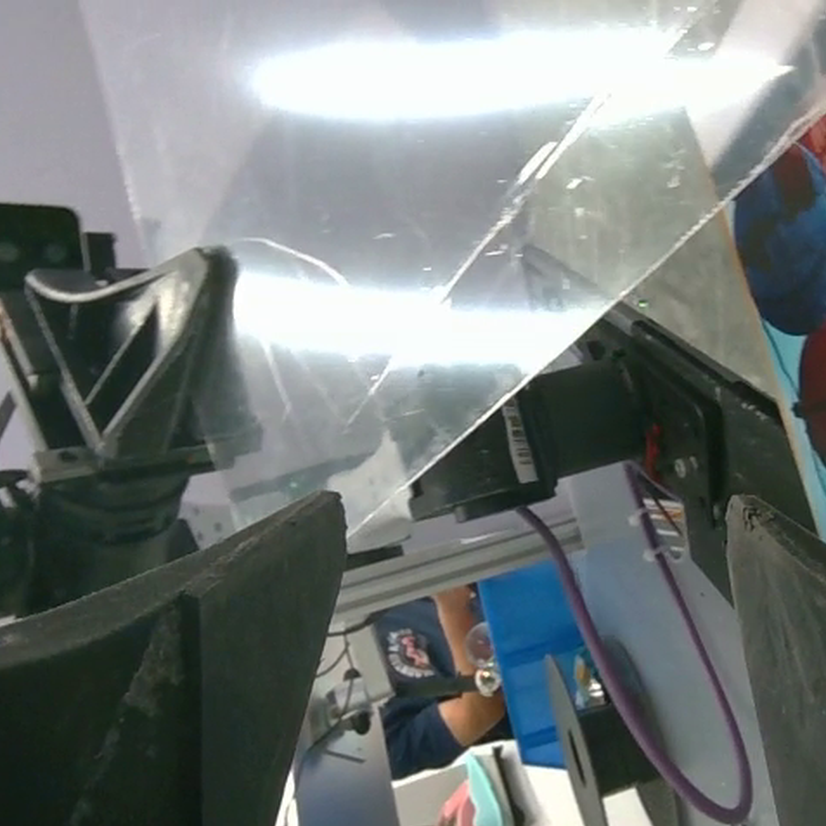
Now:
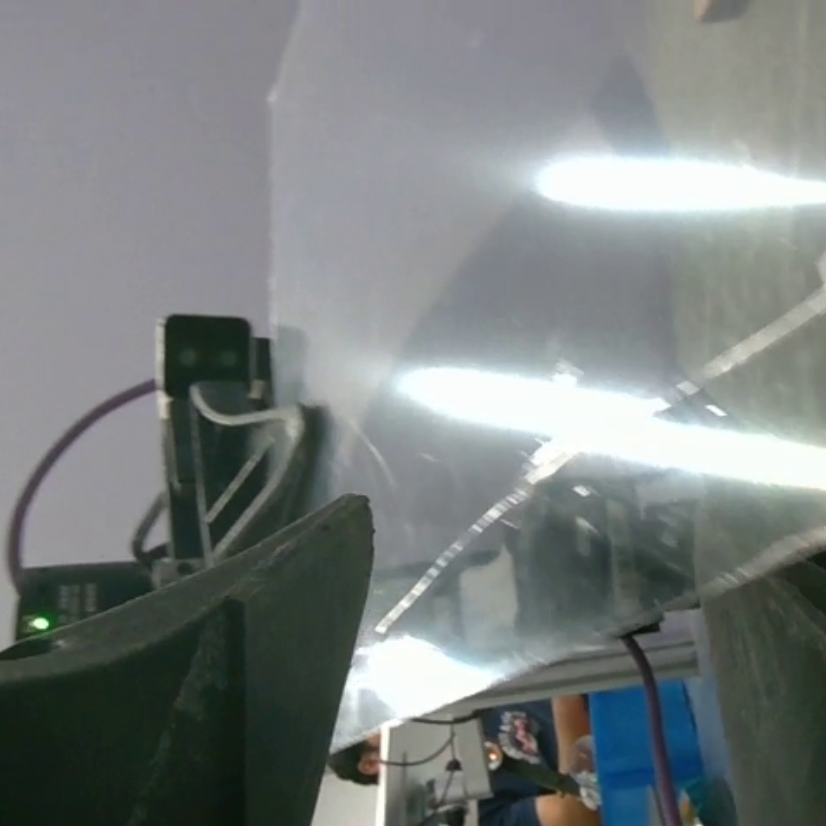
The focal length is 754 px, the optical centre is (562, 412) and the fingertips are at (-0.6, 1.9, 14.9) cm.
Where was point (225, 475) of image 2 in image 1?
[96, 359]
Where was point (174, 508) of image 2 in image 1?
[32, 404]
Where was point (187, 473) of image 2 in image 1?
[44, 363]
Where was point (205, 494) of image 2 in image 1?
[73, 381]
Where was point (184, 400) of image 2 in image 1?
[19, 292]
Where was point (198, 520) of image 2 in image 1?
[70, 408]
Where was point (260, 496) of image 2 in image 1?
[148, 372]
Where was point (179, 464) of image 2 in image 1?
[30, 356]
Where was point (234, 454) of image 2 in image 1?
[99, 339]
